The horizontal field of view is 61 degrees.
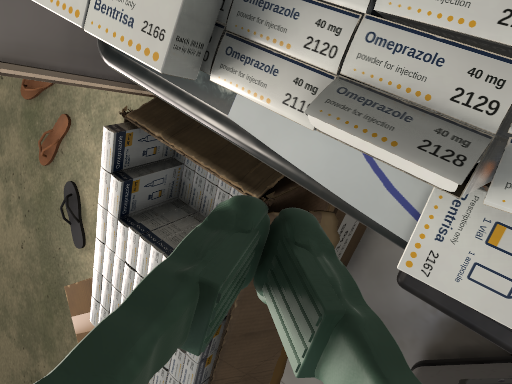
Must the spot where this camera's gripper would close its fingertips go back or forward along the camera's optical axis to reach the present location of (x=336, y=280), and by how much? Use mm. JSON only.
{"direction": "back", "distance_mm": 27}

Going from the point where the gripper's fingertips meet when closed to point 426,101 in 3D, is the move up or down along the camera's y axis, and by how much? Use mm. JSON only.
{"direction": "up", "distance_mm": 49}

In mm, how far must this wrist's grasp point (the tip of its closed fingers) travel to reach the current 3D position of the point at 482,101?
92

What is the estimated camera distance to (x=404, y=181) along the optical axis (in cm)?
28.7

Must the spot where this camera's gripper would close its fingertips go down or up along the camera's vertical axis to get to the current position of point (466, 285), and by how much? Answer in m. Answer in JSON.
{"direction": "down", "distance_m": 0.038}

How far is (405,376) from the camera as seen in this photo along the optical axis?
87 mm

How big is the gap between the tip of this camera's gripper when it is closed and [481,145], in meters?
0.083

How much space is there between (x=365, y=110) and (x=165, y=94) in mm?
271

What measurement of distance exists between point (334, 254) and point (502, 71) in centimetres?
9.0

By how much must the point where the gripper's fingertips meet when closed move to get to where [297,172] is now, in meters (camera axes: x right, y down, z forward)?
(0.030, -0.030, 0.195)

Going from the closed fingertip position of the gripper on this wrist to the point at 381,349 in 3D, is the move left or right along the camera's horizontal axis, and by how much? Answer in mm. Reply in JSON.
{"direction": "right", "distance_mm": 25}

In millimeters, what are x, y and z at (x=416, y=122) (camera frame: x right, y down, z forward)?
(59, -25, 160)

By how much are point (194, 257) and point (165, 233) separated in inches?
22.11

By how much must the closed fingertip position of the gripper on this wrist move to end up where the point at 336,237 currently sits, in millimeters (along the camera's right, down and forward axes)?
(107, 47, 457)

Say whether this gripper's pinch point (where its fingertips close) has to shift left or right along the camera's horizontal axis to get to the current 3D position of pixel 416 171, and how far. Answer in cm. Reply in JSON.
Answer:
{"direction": "right", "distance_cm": 5.5}

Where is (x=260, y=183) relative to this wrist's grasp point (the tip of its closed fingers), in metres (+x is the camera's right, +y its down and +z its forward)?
(0.004, -0.025, 0.400)

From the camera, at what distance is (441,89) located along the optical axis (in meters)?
0.159

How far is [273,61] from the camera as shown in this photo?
0.649 ft

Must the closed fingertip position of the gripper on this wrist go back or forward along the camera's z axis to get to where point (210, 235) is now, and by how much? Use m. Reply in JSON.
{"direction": "back", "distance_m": 0.024}

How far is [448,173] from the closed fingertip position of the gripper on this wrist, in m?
0.067
